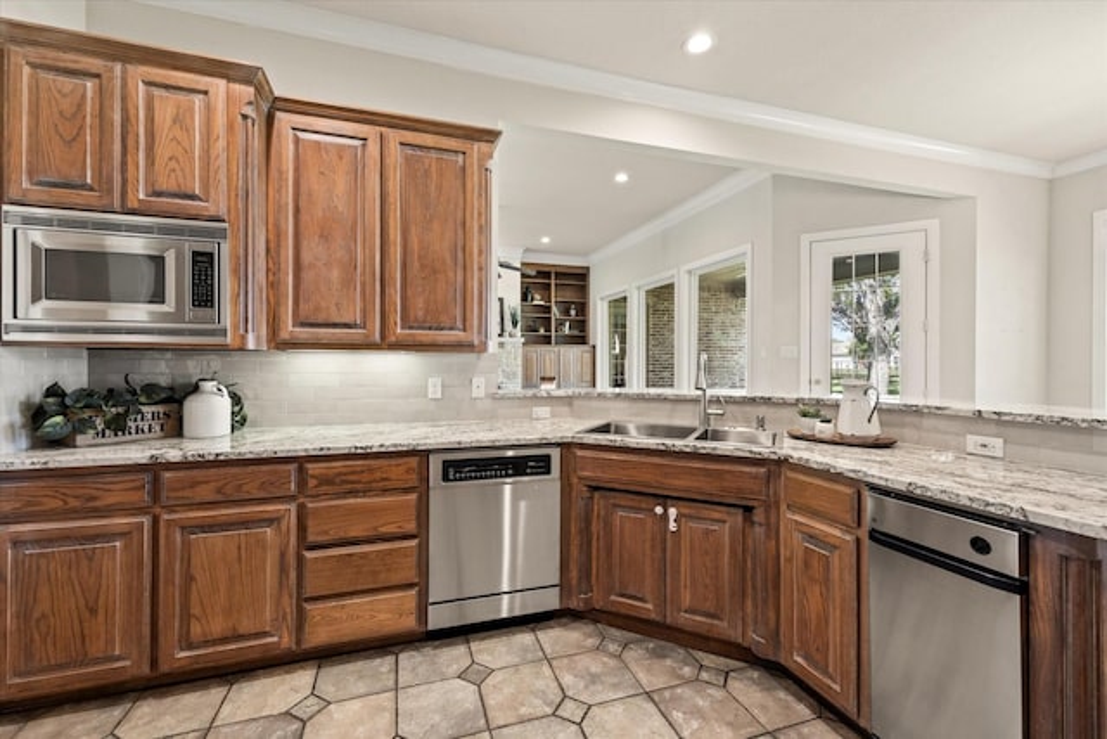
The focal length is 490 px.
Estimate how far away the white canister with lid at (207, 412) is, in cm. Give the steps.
Endpoints: (206, 379), (206, 439)
Real size ≈ 25.9 cm
Size in pixels = 439 - 379 = 60 px
Depth = focal length × real size / size in pixels = 490 × 25.9 / 60 = 211.5 cm
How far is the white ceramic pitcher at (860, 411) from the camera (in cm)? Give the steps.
Endpoints: (858, 380), (858, 436)
Real size ≈ 23.6 cm
Size in pixels = 436 - 380 = 56 px
Depth = focal length × real size / size in pixels = 490 × 23.6 / 56 = 206.5 cm
